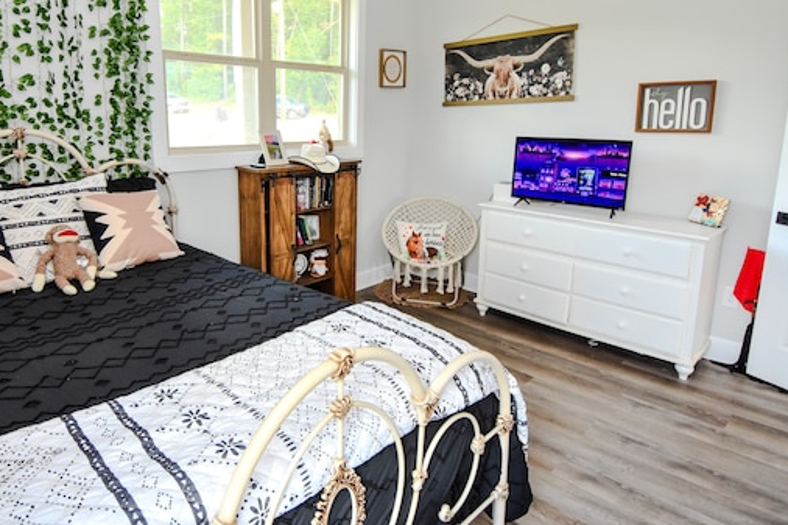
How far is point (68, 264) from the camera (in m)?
2.129
